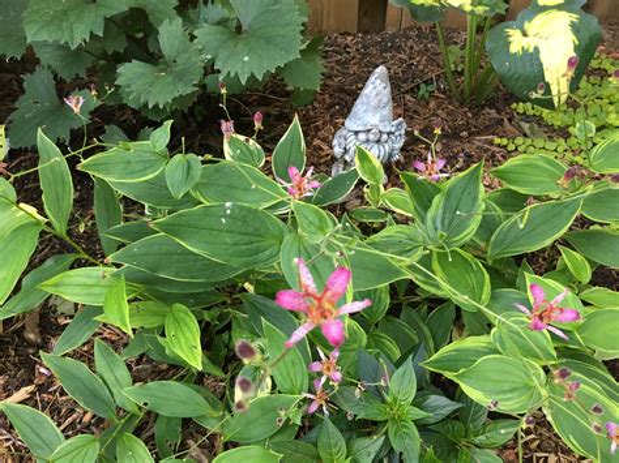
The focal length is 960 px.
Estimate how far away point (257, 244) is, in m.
0.865
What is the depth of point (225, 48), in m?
1.037
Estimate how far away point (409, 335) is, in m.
0.964
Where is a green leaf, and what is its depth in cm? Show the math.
Location: (227, 234)
Edges: (154, 222), (281, 241)
Size in pixels = √((281 − 154)² + (241 − 222)²) = 128 px
Actual size ≈ 11.4 cm
Depth = focal length × actual size ÷ size in pixels = 960 × 11.4 ÷ 128 = 85.5 cm
